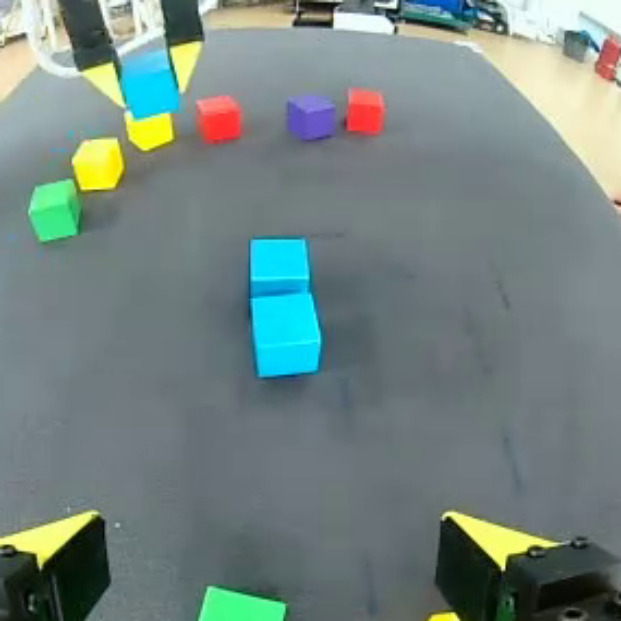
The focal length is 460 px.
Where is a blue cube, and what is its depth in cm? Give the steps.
Location: (286, 332)
Endpoints: (283, 294), (290, 372)
Size in pixels = sqrt((290 - 283)^2 + (372 - 294)^2) = 78 px
Real size: about 3.9 cm
Depth = focal length * real size / size in pixels = 460 * 3.9 / 78 = 23.0 cm
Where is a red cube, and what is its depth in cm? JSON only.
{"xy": [218, 114], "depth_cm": 34.2}
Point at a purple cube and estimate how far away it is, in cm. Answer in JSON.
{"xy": [310, 112], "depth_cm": 34.0}
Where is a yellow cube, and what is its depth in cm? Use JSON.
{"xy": [96, 162], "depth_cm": 30.4}
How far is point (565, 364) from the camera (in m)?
0.243
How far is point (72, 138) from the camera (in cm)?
37.5
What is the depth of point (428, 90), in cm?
43.9
